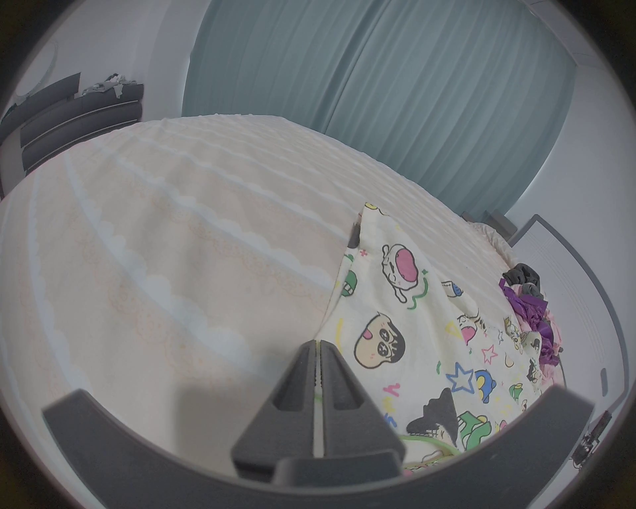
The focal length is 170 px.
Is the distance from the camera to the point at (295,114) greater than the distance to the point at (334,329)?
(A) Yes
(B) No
A
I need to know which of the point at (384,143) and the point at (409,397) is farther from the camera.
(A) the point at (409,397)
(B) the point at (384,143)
B
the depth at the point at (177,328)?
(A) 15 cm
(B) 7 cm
B
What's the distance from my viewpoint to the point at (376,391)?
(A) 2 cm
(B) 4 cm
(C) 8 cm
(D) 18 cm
C
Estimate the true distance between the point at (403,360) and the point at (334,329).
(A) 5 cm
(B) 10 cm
A
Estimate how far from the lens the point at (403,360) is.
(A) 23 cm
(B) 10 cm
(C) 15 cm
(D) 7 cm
B
